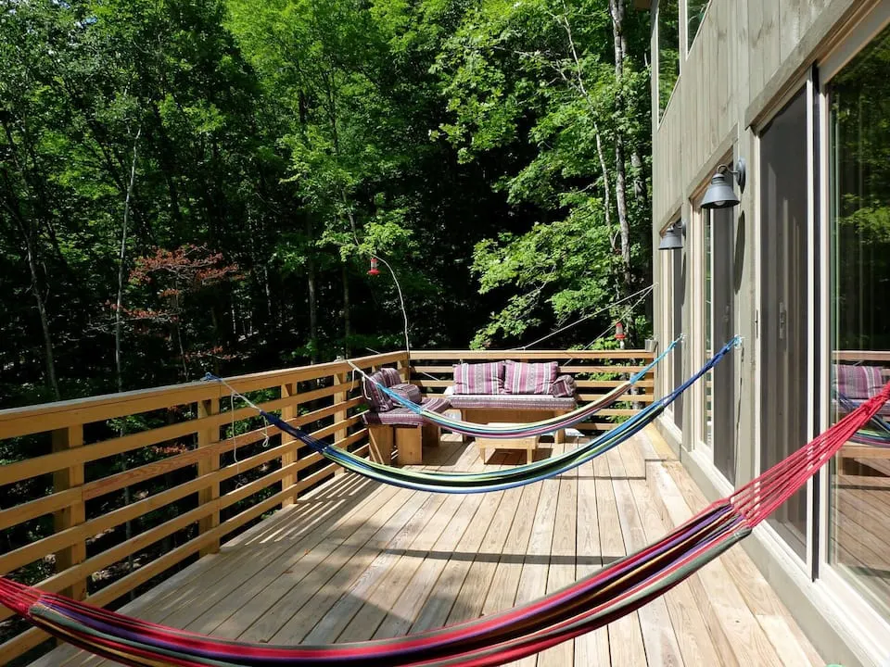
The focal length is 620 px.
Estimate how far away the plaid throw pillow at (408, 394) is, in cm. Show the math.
Endpoints: (392, 386), (421, 402)
Actual size: about 29.7 cm
Size in pixels = sqrt((421 - 392)^2 + (402 - 386)^2) = 33 px
Depth = focal length * actual size / size in pixels = 620 * 29.7 / 33 = 558.0 cm
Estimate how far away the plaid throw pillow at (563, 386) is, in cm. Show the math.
Endpoints: (551, 386), (576, 386)
Actual size: about 22.9 cm
Size in pixels = 576 - 551 = 25 px
Depth = focal length * actual size / size in pixels = 620 * 22.9 / 25 = 567.9 cm
